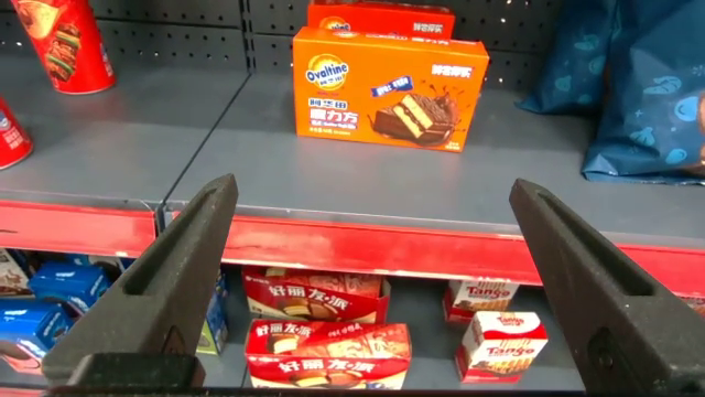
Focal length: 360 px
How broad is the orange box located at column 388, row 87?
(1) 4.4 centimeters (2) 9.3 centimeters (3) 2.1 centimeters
2

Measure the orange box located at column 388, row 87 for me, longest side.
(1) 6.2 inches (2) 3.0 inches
1

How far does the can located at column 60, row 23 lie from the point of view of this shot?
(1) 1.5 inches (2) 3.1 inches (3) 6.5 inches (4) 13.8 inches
4

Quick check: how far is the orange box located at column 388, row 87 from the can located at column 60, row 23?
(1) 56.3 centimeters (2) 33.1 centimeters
2

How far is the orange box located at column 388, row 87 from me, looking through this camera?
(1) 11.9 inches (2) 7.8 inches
1

